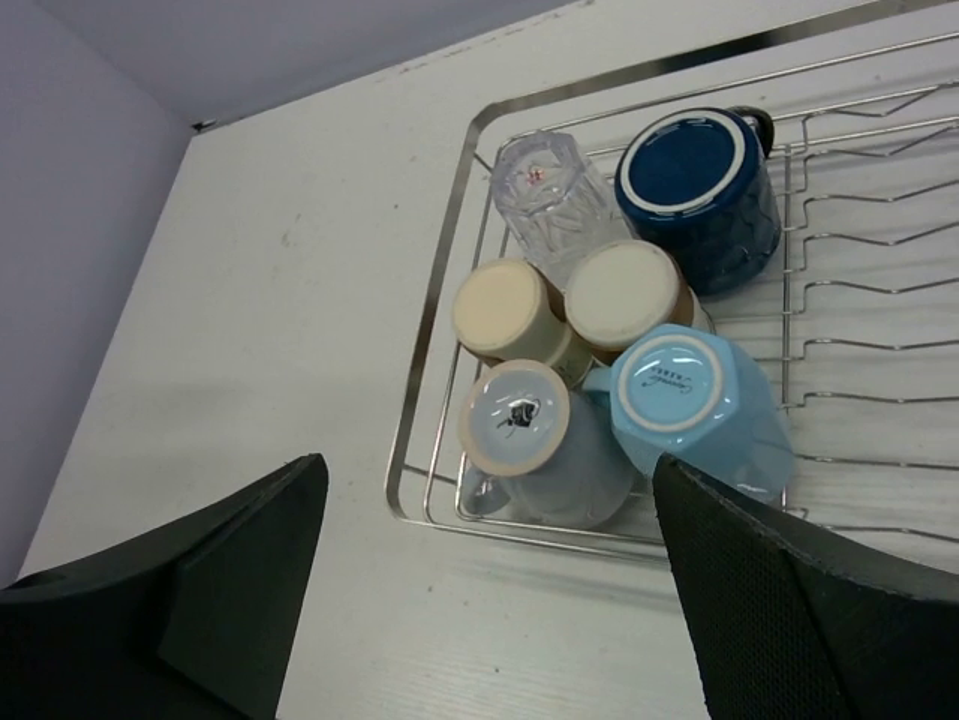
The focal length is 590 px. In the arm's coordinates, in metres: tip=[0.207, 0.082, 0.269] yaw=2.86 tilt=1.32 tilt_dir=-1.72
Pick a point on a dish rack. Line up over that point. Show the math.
Dish rack: pixel (860, 315)
Spot straight below the gripper: (693, 547)
Error right in the picture ≈ 0.119 m
Error up in the picture ≈ 0.130 m
Picture right, in the arm's axes = (cos(yaw), sin(yaw)) = (cos(2.86), sin(2.86)) = (-0.961, 0.278)
Picture up, in the arm's axes = (-sin(yaw), cos(yaw)) = (-0.278, -0.961)
Move = error right × picture right + error up × picture up = 0.119 × (-0.961, 0.278) + 0.130 × (-0.278, -0.961) = (-0.150, -0.092) m
Goal = tip + move = (0.207, 0.082) + (-0.150, -0.092) = (0.057, -0.010) m
Distance to move = √((-0.150)² + (-0.092)²) = 0.176 m
Lined up before the move (within 0.02 m)? 0.176 ≥ 0.02, so no
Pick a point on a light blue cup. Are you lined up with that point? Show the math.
Light blue cup: pixel (690, 398)
Spot straight below the gripper: (693, 547)
Error right in the picture ≈ 0.032 m
Error up in the picture ≈ 0.046 m
Picture right, in the arm's axes = (cos(yaw), sin(yaw)) = (cos(2.86), sin(2.86)) = (-0.961, 0.278)
Picture up, in the arm's axes = (-sin(yaw), cos(yaw)) = (-0.278, -0.961)
Move = error right × picture right + error up × picture up = 0.032 × (-0.961, 0.278) + 0.046 × (-0.278, -0.961) = (-0.044, -0.035) m
Goal = tip + move = (0.207, 0.082) + (-0.044, -0.035) = (0.163, 0.047) m
Distance to move = √((-0.044)² + (-0.035)²) = 0.056 m
Lined up (within 0.02 m)? 0.056 ≥ 0.02, so no
